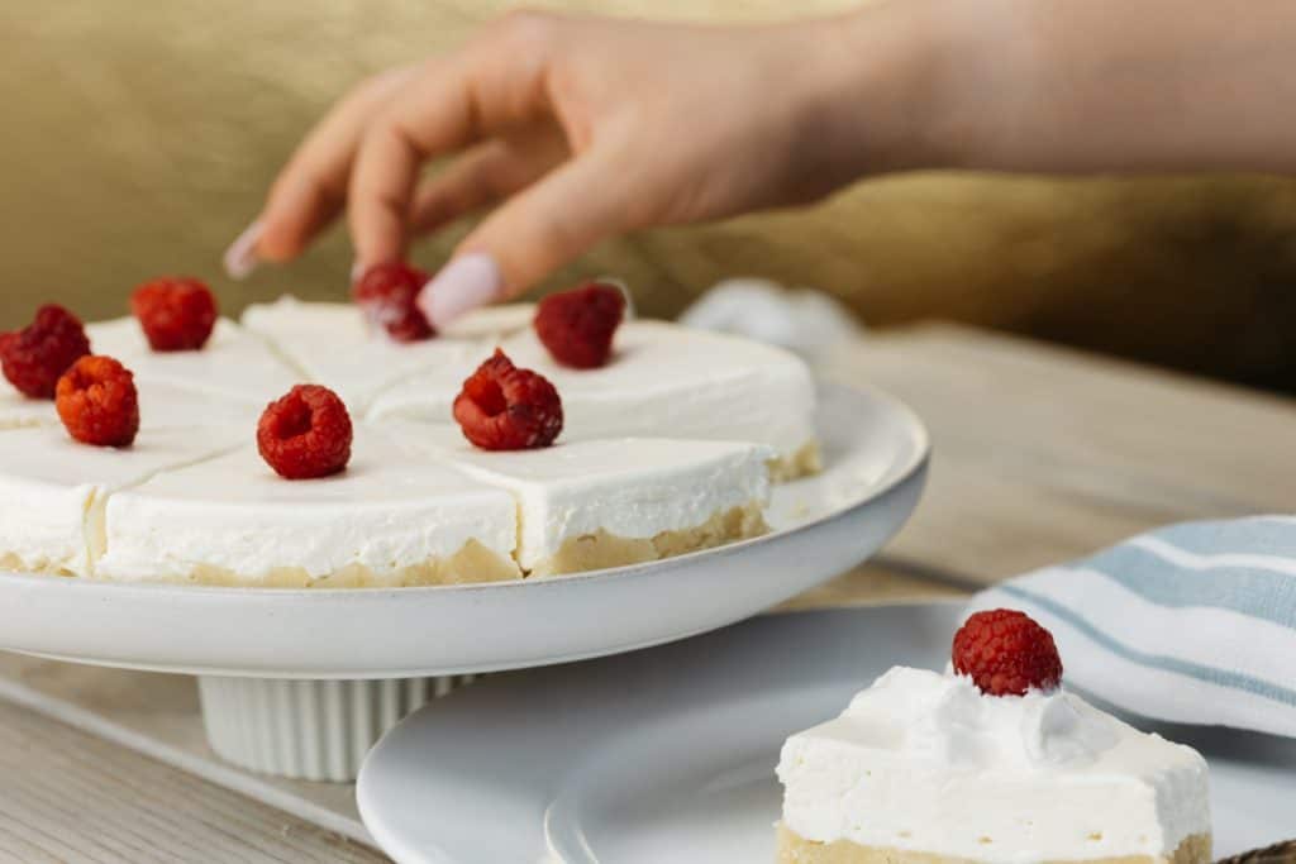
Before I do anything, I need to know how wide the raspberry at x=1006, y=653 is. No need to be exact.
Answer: 2 centimetres.
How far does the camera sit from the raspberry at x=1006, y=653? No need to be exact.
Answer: 52 centimetres.
